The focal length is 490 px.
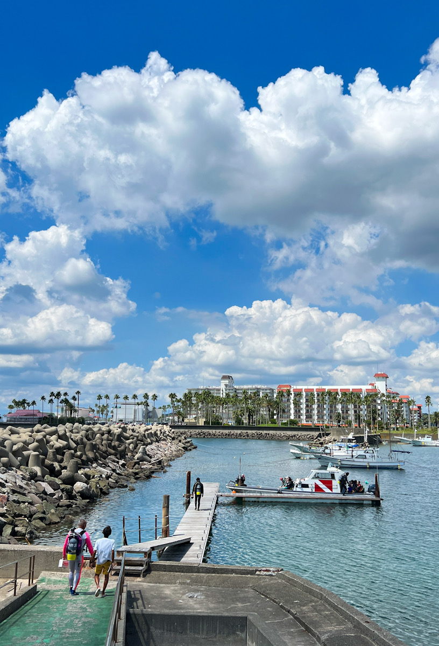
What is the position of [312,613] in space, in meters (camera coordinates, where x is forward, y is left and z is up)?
(12.59, -2.39, -7.43)

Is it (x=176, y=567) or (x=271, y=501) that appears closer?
(x=176, y=567)

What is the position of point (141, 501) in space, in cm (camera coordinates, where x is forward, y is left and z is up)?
(3938, 626, -1430)

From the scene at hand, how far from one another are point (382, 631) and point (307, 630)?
5.73ft

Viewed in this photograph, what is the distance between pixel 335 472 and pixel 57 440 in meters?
26.0

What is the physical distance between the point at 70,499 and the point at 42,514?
19.7 feet

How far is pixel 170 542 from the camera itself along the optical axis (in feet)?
71.8

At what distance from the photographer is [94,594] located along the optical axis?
43.9 ft

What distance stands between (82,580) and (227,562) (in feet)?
38.2

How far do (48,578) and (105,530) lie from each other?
6.68 feet

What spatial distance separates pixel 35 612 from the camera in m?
12.2

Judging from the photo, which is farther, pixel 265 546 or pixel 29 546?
pixel 265 546

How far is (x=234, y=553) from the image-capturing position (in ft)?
85.4

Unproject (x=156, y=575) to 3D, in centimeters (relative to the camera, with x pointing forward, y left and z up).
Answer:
(1537, 195, -786)

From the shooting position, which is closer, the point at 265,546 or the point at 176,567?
the point at 176,567

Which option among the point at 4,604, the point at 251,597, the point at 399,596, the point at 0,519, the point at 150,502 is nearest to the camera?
the point at 4,604

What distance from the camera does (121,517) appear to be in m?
33.7

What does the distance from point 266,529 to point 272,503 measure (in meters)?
8.40

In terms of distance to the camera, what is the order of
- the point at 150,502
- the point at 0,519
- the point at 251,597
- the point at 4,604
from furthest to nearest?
the point at 150,502, the point at 0,519, the point at 251,597, the point at 4,604

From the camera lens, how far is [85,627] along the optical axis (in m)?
11.5

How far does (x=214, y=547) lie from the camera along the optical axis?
27.4m

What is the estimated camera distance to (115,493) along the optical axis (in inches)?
1683

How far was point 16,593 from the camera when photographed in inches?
500
